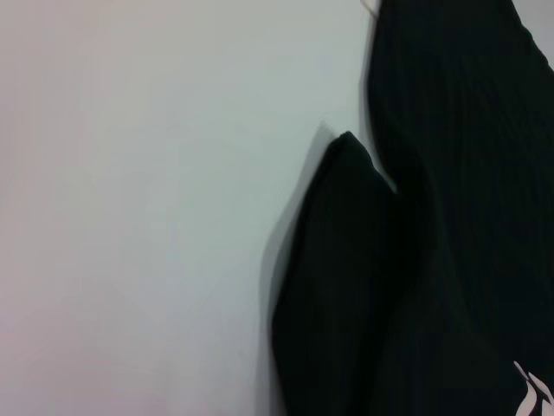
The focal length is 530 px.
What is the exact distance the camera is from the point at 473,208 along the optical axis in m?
0.37

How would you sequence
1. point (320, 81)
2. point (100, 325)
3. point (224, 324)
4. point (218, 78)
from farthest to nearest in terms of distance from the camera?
point (320, 81) > point (218, 78) > point (224, 324) > point (100, 325)

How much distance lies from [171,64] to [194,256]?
0.260ft

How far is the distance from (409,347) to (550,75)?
1.689 ft

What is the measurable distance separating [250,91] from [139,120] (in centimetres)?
6.7

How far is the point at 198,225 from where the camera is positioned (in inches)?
7.75

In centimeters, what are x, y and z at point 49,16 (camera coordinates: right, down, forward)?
(-7.5, -6.6, 18.0)

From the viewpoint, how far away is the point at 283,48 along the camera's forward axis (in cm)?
27.3

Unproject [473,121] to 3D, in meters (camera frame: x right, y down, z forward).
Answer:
(0.161, -0.071, 0.421)

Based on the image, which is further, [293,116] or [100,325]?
[293,116]

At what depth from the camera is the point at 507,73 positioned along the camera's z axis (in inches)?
20.56

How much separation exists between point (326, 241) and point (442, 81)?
0.716 ft

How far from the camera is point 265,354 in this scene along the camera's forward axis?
0.659 ft

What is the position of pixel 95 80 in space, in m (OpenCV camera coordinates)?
(-0.061, -0.046, 0.184)

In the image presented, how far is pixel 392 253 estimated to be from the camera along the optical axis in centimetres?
27.6

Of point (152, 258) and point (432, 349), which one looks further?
point (432, 349)

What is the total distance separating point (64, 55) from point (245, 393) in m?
0.13

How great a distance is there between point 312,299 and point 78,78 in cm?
12.5

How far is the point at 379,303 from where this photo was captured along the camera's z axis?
25.8cm

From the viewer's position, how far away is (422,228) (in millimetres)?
273

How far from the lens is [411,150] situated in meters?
0.31

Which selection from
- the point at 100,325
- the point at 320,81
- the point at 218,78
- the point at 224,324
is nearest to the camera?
the point at 100,325

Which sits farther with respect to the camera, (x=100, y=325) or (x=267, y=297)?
(x=267, y=297)
